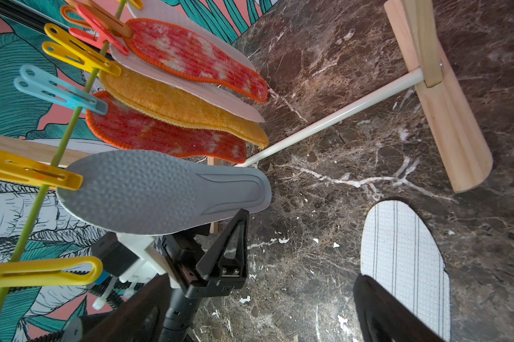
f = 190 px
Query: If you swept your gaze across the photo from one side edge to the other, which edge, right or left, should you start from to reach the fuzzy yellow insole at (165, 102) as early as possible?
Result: left
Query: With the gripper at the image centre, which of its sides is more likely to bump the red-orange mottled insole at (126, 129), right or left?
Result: left
